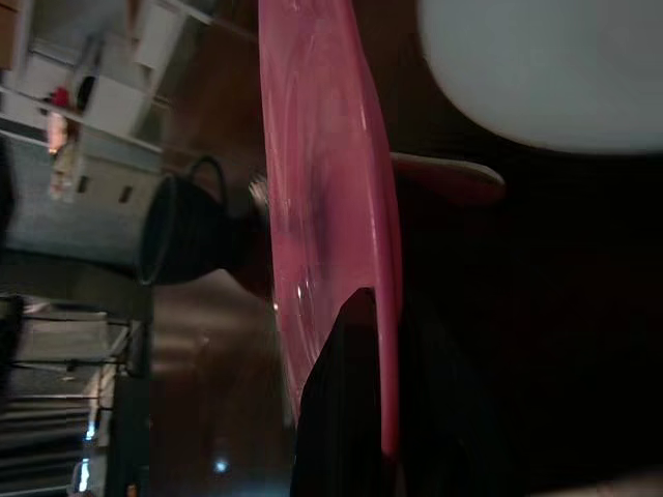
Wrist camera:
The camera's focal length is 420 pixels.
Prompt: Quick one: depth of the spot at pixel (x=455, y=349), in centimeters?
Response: It's 7.2 cm away.

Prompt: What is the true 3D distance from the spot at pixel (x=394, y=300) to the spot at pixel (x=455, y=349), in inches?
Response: It's about 0.5 in.

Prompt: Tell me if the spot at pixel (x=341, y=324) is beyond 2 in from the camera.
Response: Yes.

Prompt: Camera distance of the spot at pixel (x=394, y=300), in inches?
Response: Around 3.0 in.

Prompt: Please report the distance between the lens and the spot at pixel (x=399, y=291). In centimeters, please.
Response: 7.8 cm.

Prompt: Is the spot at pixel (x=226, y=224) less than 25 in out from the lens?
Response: Yes.

